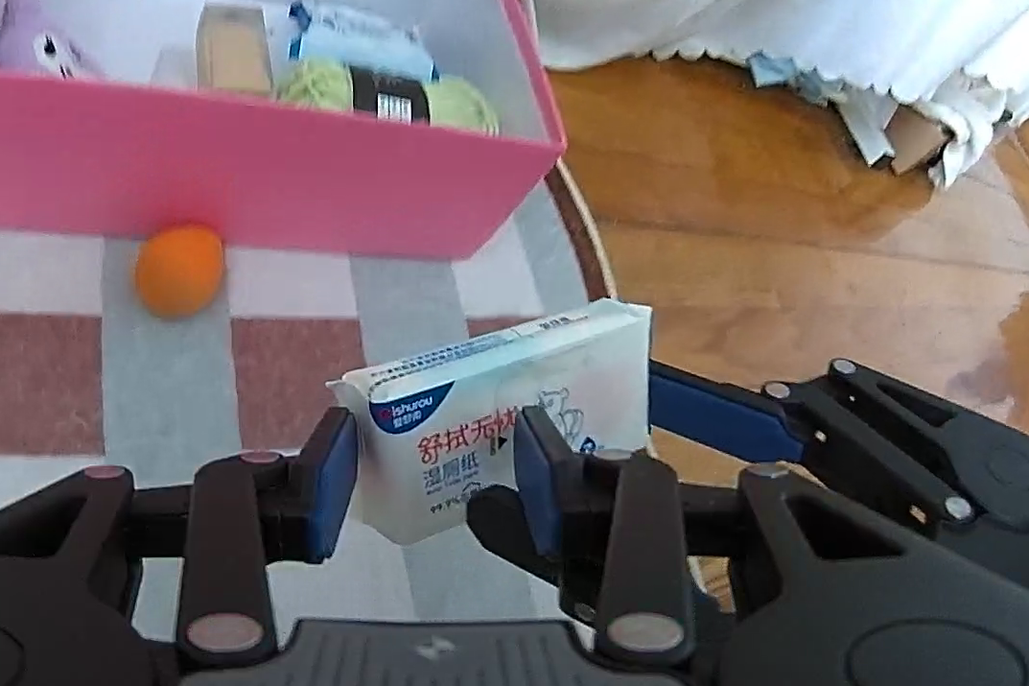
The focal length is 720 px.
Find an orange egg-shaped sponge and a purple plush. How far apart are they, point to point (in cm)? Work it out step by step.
Orange egg-shaped sponge: at (179, 269), depth ≈ 31.6 cm
Purple plush: at (40, 46), depth ≈ 31.7 cm
Difference across the image ≈ 14.2 cm
Depth difference = 31.7 − 31.6 = 0.1 cm
Total distance = √(difference across the image² + depth difference²) = √(14.2² + 0.1²) = 14.2 cm
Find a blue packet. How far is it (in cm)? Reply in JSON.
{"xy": [357, 36], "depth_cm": 39.6}
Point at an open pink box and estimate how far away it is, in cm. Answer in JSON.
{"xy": [251, 166], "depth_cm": 31.6}
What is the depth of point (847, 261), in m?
0.665
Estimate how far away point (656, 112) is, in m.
0.630
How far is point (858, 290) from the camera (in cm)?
64.8
